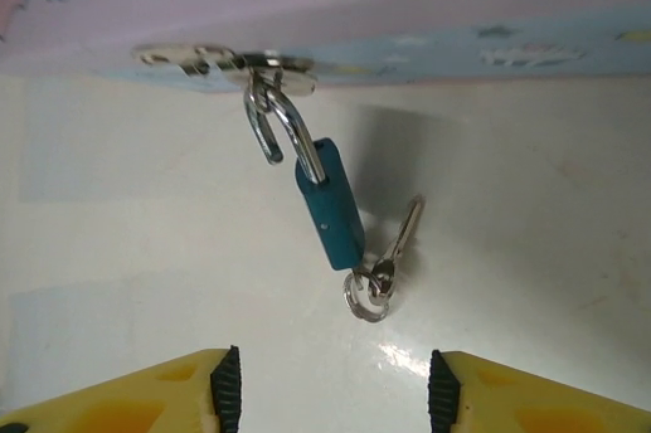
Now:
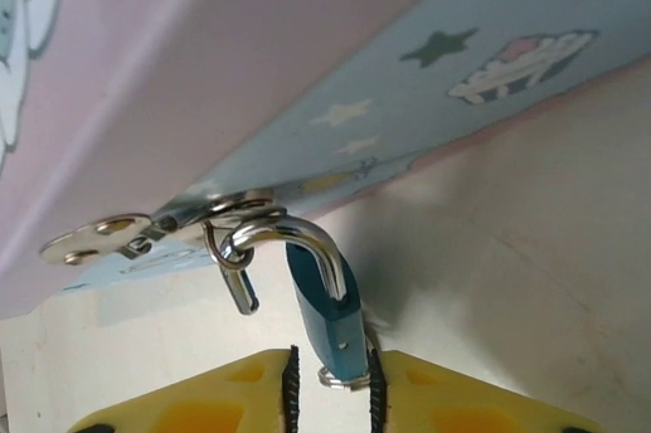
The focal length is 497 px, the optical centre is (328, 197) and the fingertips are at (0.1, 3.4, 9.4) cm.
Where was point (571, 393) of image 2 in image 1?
[587, 300]
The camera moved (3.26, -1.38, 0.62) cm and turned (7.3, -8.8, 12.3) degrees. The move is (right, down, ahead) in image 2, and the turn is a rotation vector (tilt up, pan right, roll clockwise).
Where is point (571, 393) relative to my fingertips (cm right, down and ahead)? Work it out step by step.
Match in image 1: (587, 300)
Lens distortion: small
Without the rotation = (587, 300) rotated by (-7.3, 8.8, -12.3) degrees = (729, 307)
Disparity in x = 729 - 571 = 158 px
Pixels from centre = 729 - 328 = 401 px
Depth = (focal length × move right - pixels from centre × move ahead) / disparity = (497 × 3.26 - 401 × 0.62) / 158 = (1620.22 - 248.62) / 158 = 1371.6 / 158 = 8.7 cm
Right of the camera = (x - centre x) × depth / focal length = (571 - 328) × 8.7 / 497 = 4.3 cm
Down from the camera = (y - centre y) × depth / focal length = (393 - 197) × 8.7 / 497 = 3.4 cm
From the fingertips = (right, down, depth) - fingertips = (4.3, 3.4, 8.7) - (0.1, 3.4, 9.4) = (4.2, 0.0, -0.7) cm
Would closing now pinch that exact spot? maybe
